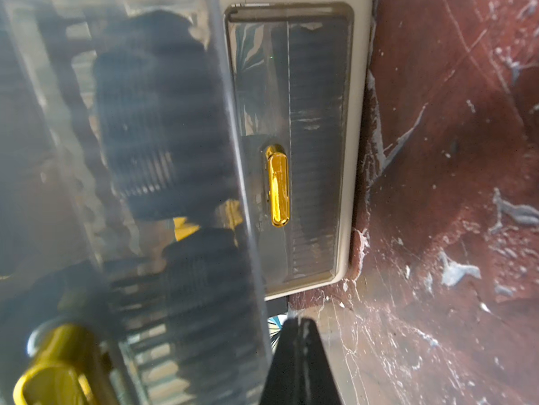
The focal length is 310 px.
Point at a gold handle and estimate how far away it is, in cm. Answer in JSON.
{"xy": [278, 160], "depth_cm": 17.1}
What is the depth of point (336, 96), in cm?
16.9
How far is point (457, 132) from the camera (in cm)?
11.9
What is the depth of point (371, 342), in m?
0.230
